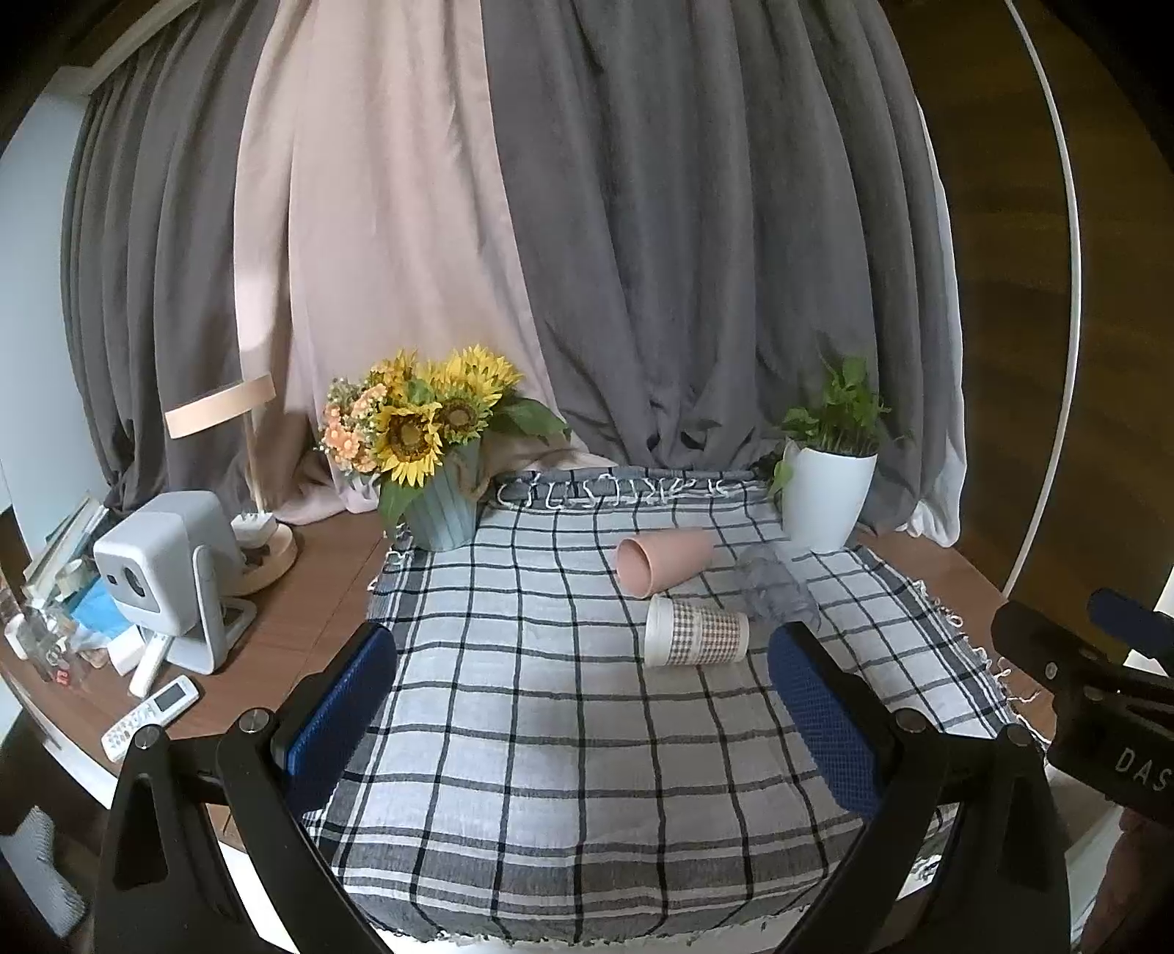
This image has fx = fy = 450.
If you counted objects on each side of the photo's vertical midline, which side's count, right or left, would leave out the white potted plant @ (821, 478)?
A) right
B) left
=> B
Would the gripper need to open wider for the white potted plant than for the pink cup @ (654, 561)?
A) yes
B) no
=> A
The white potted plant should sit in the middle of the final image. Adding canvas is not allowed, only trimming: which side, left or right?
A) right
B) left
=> B
